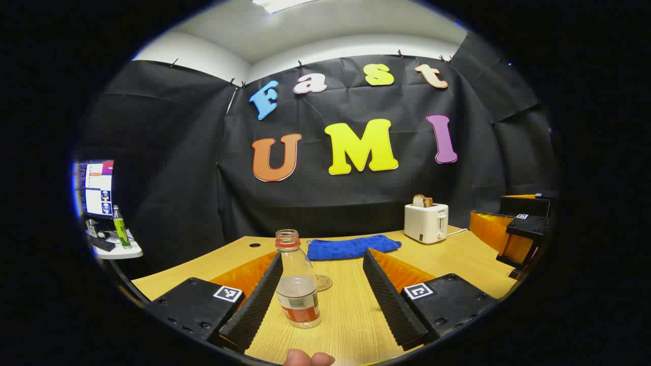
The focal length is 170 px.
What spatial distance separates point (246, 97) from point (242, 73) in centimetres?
57.4

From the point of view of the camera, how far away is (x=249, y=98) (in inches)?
34.68

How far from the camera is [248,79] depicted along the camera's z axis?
100.1 centimetres

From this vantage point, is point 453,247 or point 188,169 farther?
point 188,169

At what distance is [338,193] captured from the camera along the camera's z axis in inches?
28.44

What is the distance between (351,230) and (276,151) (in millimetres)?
595

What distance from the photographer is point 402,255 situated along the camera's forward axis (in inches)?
16.44

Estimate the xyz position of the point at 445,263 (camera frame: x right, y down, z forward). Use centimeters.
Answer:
(33.0, 23.8, 30.2)

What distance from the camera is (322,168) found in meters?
0.750

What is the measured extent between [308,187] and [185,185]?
0.692 m

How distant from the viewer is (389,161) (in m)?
0.707

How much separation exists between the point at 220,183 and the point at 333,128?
74.1cm

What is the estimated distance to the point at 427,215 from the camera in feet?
1.514

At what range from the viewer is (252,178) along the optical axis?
2.768 ft

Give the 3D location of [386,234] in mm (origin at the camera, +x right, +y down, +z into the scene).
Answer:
(276, 244, 663)

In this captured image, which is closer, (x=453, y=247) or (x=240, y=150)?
(x=453, y=247)

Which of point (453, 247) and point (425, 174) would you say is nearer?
point (453, 247)
